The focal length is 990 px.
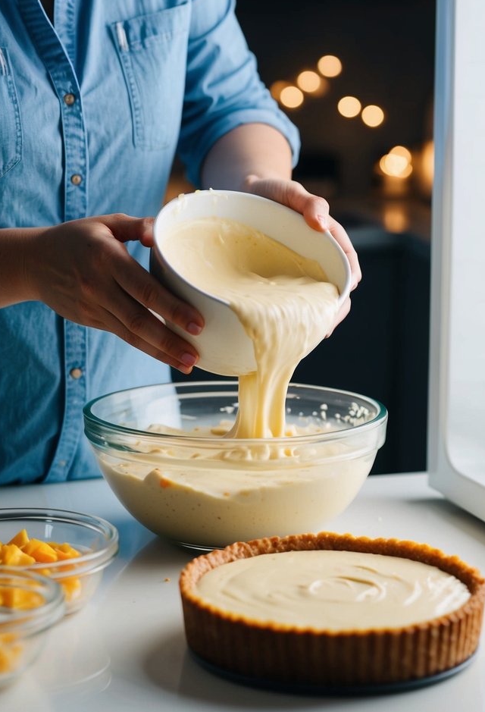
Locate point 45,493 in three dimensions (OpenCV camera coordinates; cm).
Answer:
(-24, 17, 124)

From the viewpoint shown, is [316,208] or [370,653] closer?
[370,653]

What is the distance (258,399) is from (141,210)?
1.68 feet

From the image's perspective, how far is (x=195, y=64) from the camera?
1532 mm

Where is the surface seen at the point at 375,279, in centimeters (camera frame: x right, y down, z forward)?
(40, -23, 296)

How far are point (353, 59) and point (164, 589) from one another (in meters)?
2.79

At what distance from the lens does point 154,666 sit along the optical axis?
0.82 m

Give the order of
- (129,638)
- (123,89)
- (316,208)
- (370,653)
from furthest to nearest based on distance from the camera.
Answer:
(123,89) → (316,208) → (129,638) → (370,653)

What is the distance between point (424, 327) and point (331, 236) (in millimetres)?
1979

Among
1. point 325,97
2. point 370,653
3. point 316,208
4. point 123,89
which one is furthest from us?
point 325,97

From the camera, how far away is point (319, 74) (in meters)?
3.40

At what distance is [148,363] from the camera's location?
1.54 m

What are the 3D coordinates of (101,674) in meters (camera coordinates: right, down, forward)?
(-0.11, 0.26, 0.81)

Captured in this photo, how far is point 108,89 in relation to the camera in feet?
4.47

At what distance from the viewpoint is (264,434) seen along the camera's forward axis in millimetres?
1054

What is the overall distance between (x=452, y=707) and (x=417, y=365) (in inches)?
91.1

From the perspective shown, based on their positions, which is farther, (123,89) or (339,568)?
(123,89)

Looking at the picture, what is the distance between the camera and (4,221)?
1319 millimetres

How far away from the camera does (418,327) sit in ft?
9.77

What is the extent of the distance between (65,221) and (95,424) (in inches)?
17.0

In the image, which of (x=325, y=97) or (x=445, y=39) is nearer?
(x=445, y=39)

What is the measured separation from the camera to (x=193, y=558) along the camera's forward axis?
105cm

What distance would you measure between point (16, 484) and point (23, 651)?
58 centimetres
